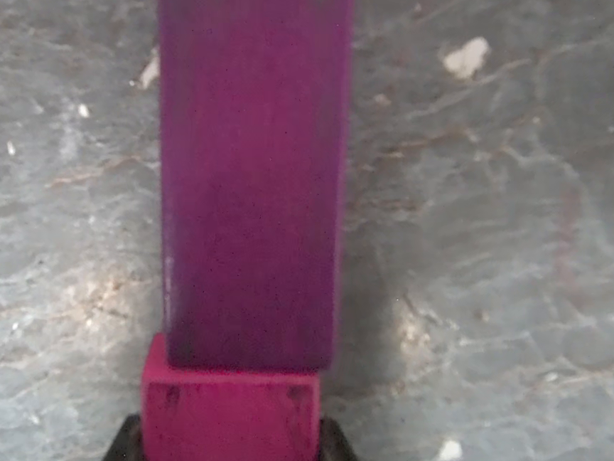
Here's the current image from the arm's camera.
(1) How much extra distance from the camera does the spot at x=579, y=420 have compared with the spot at x=467, y=26? (Unit: cm)
Solution: Roughly 2.5 cm
